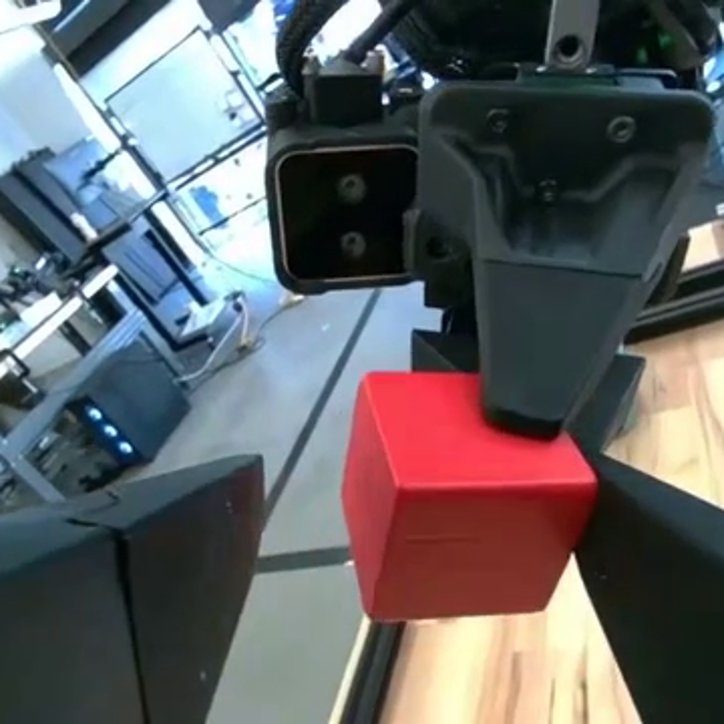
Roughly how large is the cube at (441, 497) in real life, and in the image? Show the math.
Actual size ≈ 4.1 cm
Opposite edges: (342, 495), (594, 501)
Size in the image = √((594 - 342)² + (501 - 495)²) = 252 px
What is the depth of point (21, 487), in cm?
360.9
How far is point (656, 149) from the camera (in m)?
0.131
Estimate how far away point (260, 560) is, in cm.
225.8
